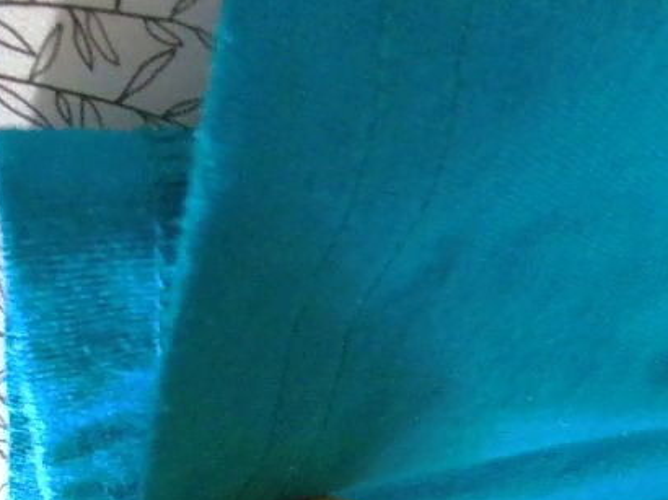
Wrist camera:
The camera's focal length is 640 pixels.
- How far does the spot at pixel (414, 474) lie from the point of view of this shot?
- The camera sees the spot at pixel (414, 474) at a depth of 8.9 cm.
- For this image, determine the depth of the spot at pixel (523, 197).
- In this image, the depth of the spot at pixel (523, 197) is roughly 8.0 cm.
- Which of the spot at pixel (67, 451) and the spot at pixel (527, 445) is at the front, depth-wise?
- The nearer to the camera, of the spot at pixel (67, 451) and the spot at pixel (527, 445), is the spot at pixel (67, 451).
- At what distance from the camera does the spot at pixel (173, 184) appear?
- The spot at pixel (173, 184) lies at roughly 6.5 cm from the camera.
